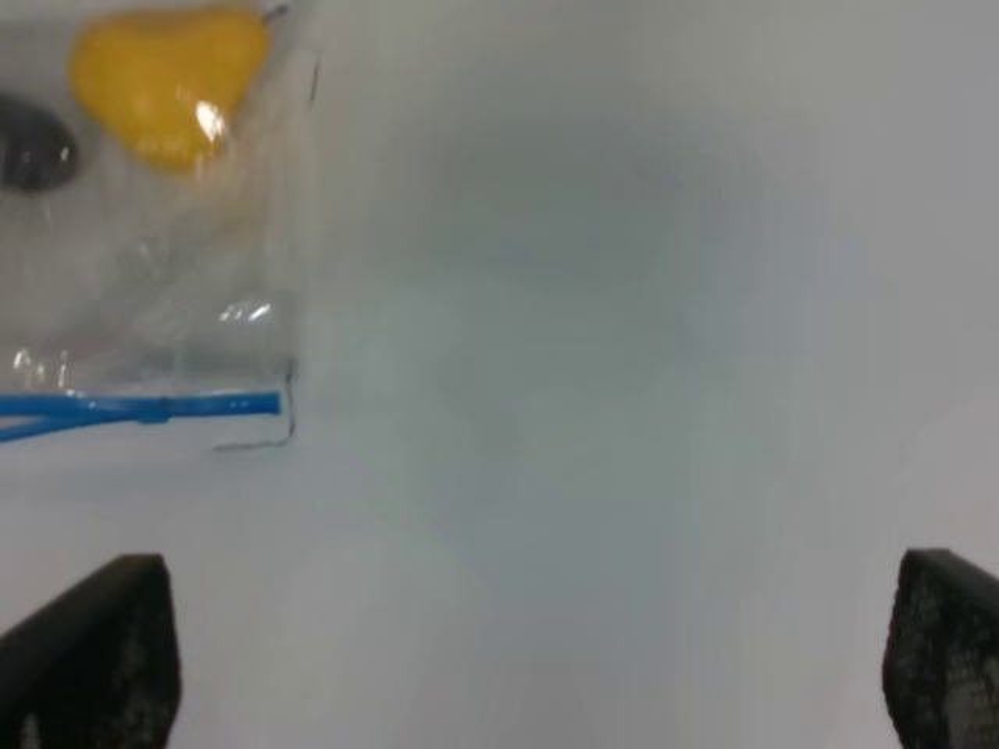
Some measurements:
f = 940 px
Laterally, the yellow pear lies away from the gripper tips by 15.3 cm to the left.
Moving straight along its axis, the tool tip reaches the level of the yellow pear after 34.9 cm.
